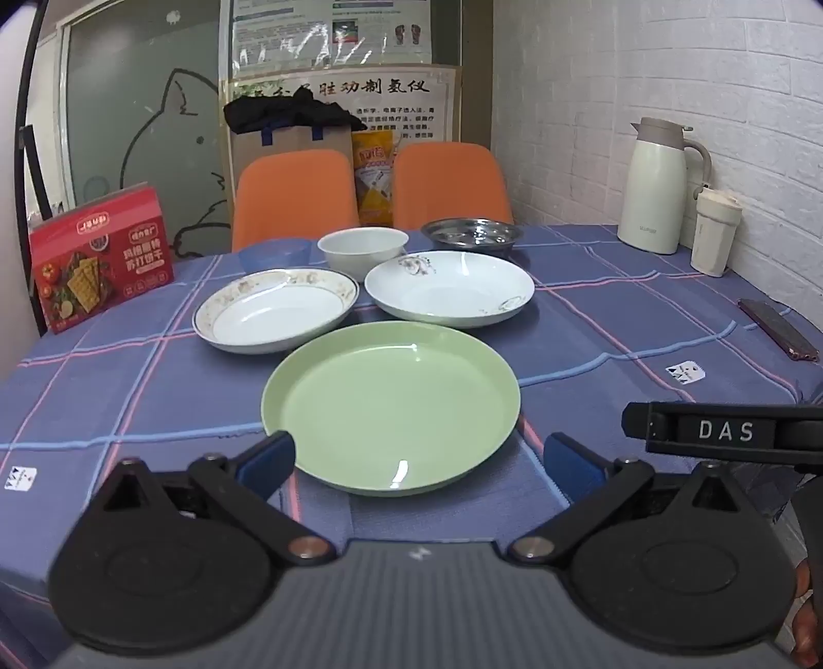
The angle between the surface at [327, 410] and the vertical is 88°.
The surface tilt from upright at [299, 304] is 83°.
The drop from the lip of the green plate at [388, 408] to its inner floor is 1.6 cm.
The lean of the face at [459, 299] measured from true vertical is 89°.
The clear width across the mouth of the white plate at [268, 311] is 16.5 cm.
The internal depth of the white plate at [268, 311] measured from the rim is 2.5 cm.
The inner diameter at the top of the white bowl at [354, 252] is 10.3 cm.
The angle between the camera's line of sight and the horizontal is 31°.
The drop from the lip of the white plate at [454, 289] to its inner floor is 2.6 cm.
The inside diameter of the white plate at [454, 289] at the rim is 16.6 cm.
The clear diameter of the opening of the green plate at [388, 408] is 16.7 cm.
